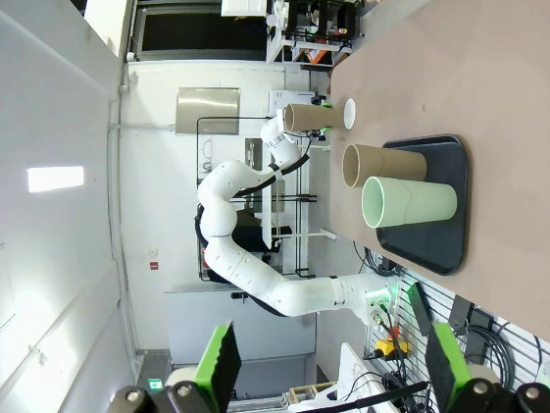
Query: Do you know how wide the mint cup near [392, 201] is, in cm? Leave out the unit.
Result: 7.2
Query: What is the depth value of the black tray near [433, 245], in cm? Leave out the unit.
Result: 68.0
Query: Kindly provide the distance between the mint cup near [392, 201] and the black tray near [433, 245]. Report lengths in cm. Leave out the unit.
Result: 19.2
